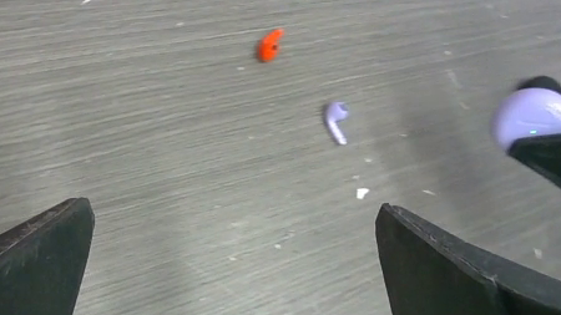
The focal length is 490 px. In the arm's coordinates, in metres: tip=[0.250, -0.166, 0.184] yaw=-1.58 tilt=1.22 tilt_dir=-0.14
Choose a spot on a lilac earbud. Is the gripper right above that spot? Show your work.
Lilac earbud: pixel (337, 113)
Where the gripper would land: (135, 263)
Error right in the picture ≈ 0.139 m
Error up in the picture ≈ 0.115 m
Picture right, in the arm's axes = (cos(yaw), sin(yaw)) = (cos(-1.58), sin(-1.58)) = (-0.009, -1.000)
Picture up, in the arm's axes = (-sin(yaw), cos(yaw)) = (1.000, -0.009)
Move = error right × picture right + error up × picture up = 0.139 × (-0.009, -1.000) + 0.115 × (1.000, -0.009) = (0.114, -0.140) m
Goal = tip + move = (0.250, -0.166) + (0.114, -0.140) = (0.364, -0.306) m
Distance to move = √(0.114² + (-0.140)²) = 0.181 m
Lined up (within 0.02 m)? 0.181 ≥ 0.02, so no
